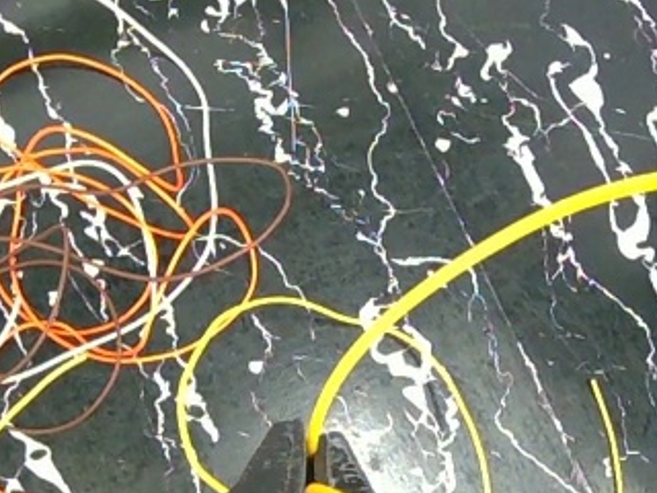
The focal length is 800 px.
Please tell me the depth of pixel (x=372, y=1) as seen from the camera.
[A] 8.2 inches
[B] 15.8 inches
[C] 4.2 inches
[D] 30.6 inches
Answer:
[B]
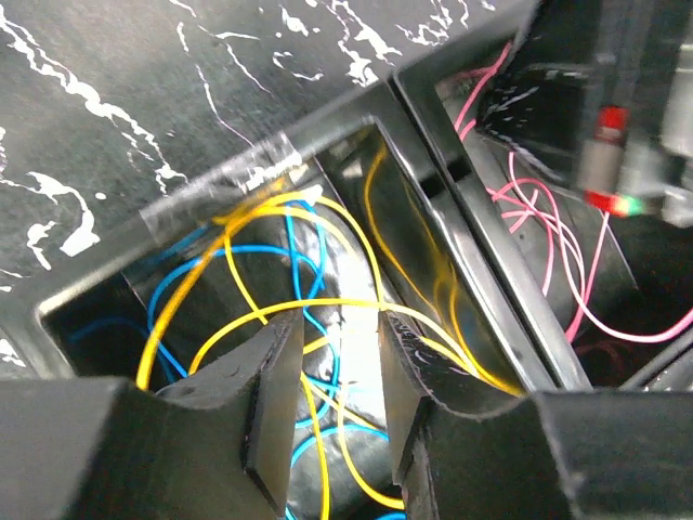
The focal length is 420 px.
Please tell me the depth of pixel (x=250, y=325) as seen from the camera.
[A] 4.6 inches
[B] 7.4 inches
Answer:
[B]
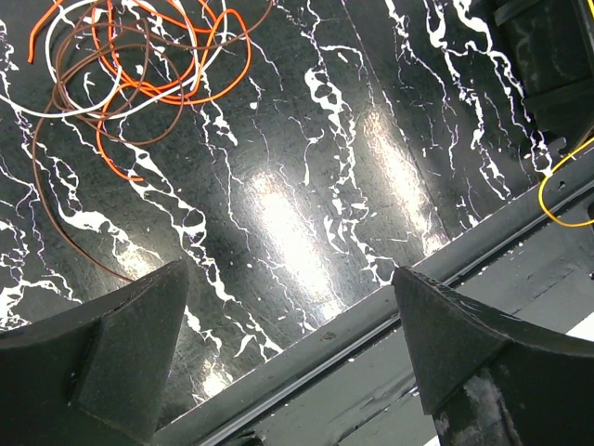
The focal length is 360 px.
Please tell me the depth of pixel (x=556, y=212) as seen from the camera.
[A] 32.7 inches
[B] 148.1 inches
[C] 15.3 inches
[D] 69.5 inches
Answer:
[C]
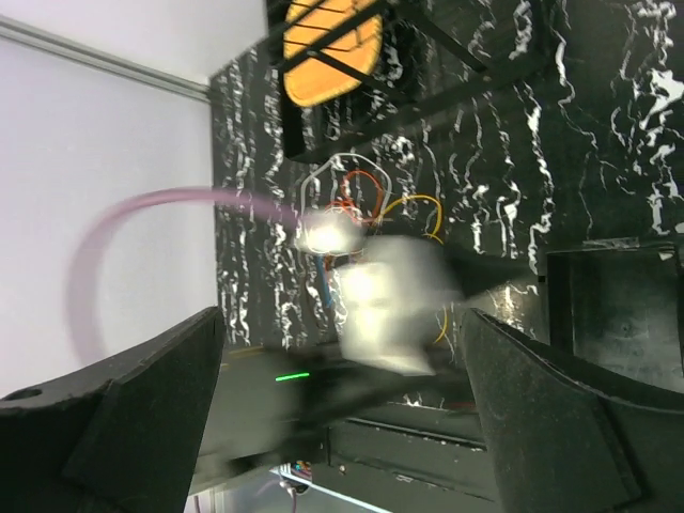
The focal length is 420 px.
Please tell me the depth of pixel (x=420, y=433) as seen from the camera.
[A] 23.5 inches
[B] 13.0 inches
[C] 42.4 inches
Answer:
[A]
